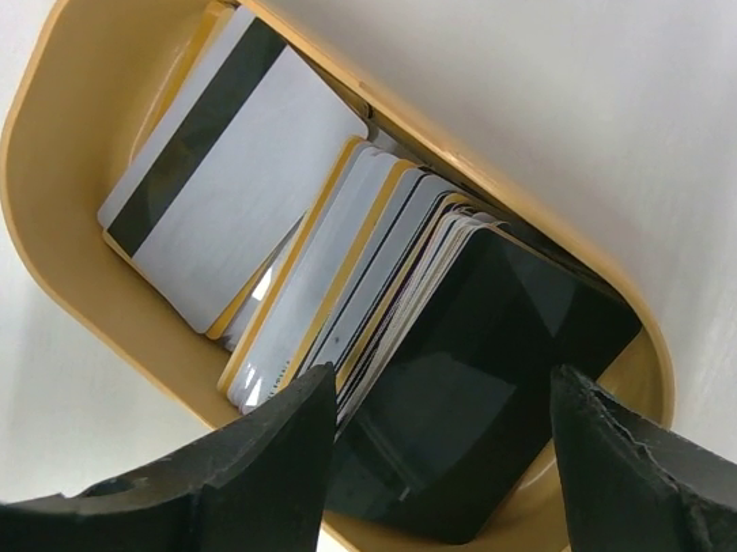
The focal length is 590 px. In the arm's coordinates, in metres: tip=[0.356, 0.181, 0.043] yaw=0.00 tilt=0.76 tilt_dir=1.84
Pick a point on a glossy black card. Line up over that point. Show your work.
Glossy black card: pixel (445, 433)
Spot straight below the gripper: (442, 375)
Error right in the picture ~ 0.001 m
Error up in the picture ~ -0.015 m
Picture right, in the arm's axes = (cos(yaw), sin(yaw)) = (cos(0.00), sin(0.00)) = (1.000, 0.000)
Picture up, in the arm's axes = (-sin(yaw), cos(yaw)) = (0.000, 1.000)
Move = error right * picture right + error up * picture up = 0.001 * (1.000, 0.000) + (-0.015) * (0.000, 1.000) = (0.001, -0.015) m
Goal = tip + move = (0.356, 0.181) + (0.001, -0.015) = (0.357, 0.166) m
Length of the move = sqrt(0.001**2 + (-0.015)**2) = 0.015 m
Lined up before moving (within 0.02 m)? 0.015 < 0.02, so yes
